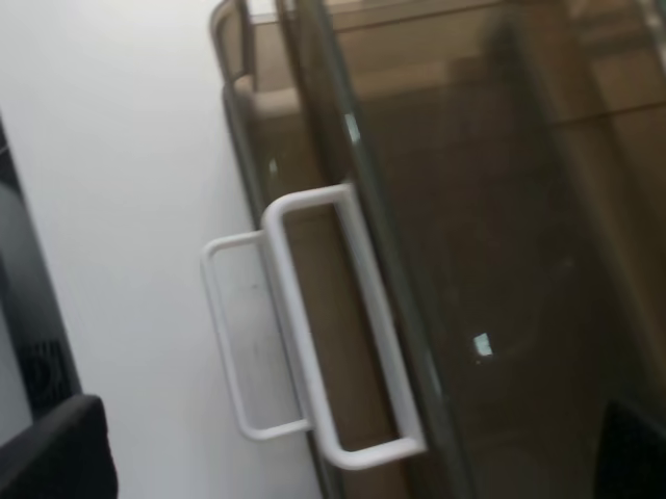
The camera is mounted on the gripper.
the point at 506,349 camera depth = 38.1 cm
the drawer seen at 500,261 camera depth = 39.1 cm
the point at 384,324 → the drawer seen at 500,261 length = 18.6 cm
